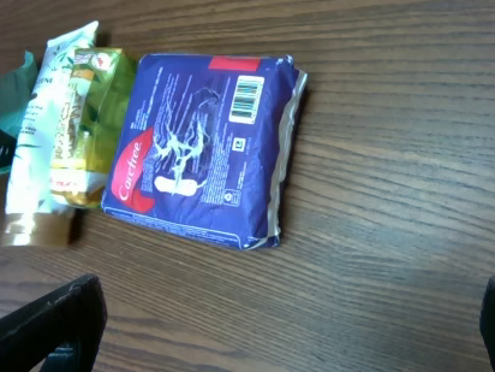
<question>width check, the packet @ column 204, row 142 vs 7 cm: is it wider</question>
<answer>Yes</answer>
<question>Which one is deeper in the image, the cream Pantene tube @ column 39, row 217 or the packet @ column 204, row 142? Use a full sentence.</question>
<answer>Comparing the packet @ column 204, row 142 with the cream Pantene tube @ column 39, row 217, the object at greater depth is the cream Pantene tube.</answer>
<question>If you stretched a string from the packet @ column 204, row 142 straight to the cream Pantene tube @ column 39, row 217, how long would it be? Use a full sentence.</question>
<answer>A straight line from the packet @ column 204, row 142 to the cream Pantene tube @ column 39, row 217 would be 0.163 m long.</answer>
